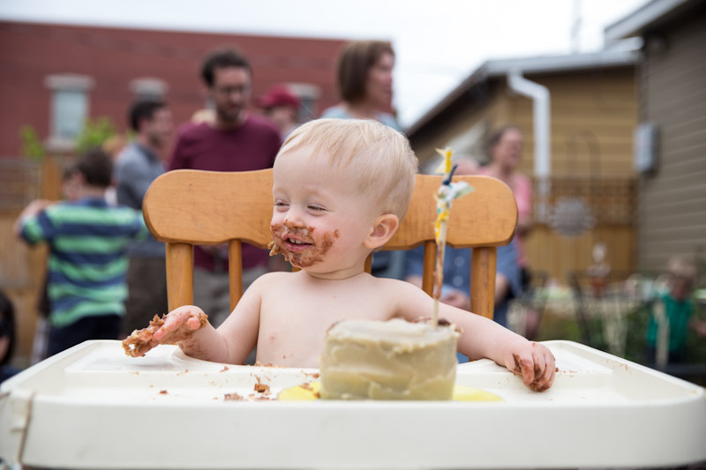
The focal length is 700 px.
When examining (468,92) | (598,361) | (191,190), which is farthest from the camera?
(468,92)

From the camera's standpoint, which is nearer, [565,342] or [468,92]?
[565,342]

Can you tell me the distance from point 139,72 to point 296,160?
804 inches

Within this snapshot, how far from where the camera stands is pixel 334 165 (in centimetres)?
135

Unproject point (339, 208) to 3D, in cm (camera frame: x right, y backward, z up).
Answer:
(-3, -138, 5)

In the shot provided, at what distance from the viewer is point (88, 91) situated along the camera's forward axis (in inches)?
800

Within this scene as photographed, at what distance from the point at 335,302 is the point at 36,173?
24.4 feet

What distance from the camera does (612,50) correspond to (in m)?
10.7

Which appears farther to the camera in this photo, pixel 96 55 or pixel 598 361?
pixel 96 55

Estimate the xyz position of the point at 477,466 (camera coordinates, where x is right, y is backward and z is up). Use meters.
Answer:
(0.14, -0.76, -0.25)

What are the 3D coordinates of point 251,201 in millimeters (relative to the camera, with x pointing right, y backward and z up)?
(-243, -1665, 80)

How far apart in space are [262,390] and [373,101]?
1960mm

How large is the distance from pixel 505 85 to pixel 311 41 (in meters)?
11.2

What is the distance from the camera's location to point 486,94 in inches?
471

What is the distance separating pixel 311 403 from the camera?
777 mm

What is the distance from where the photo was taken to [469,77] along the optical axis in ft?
38.5

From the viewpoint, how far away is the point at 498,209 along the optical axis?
5.34 feet

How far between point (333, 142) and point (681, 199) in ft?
26.5

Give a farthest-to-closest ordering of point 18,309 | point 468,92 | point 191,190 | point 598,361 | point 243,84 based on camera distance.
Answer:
point 468,92 → point 18,309 → point 243,84 → point 191,190 → point 598,361

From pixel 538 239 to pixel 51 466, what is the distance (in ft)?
34.4

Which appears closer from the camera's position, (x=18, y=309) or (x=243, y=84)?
(x=243, y=84)

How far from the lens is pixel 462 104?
14.0 m

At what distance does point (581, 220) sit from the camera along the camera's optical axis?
10.7 meters
